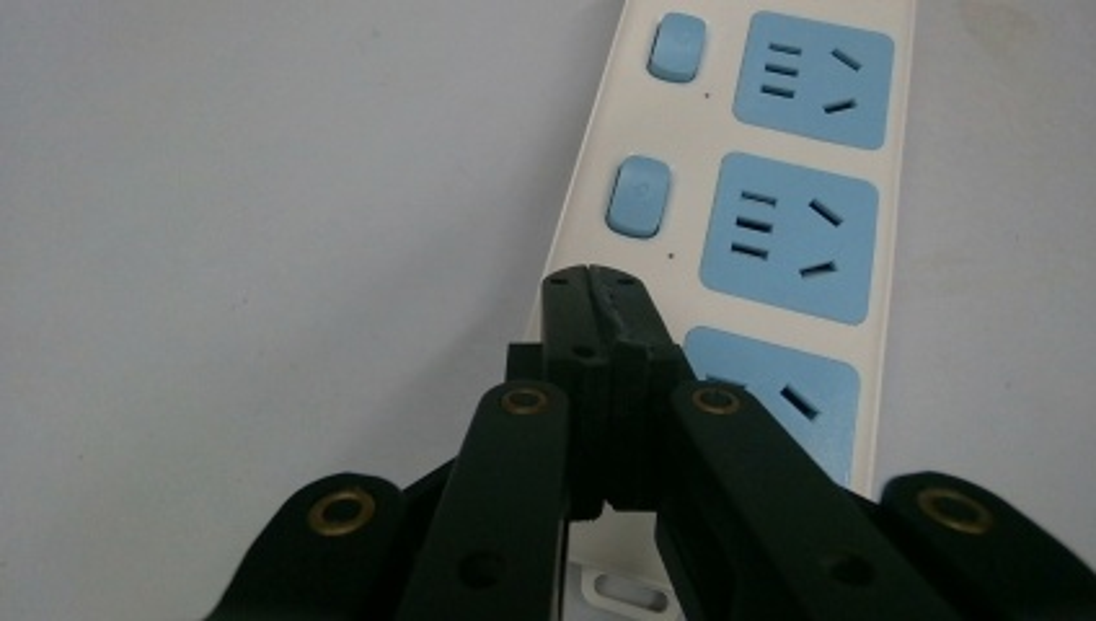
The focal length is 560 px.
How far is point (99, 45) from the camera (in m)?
0.175
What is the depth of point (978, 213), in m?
0.153
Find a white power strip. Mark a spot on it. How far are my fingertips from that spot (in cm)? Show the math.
Where the fingertips would meet: at (596, 348), depth: about 11.4 cm
White power strip: at (732, 197), depth: about 12.1 cm
Forward = object depth - fingertip depth = 12.1 - 11.4 = 0.7 cm
Right of the fingertips: about 3.0 cm
Down from the fingertips: about -3.2 cm
Straight-line distance = sqrt(forward^2 + right^2 + down^2) = sqrt(0.7^2 + 3.0^2 + (-3.2)^2) = 4.4 cm
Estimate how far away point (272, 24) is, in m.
0.176
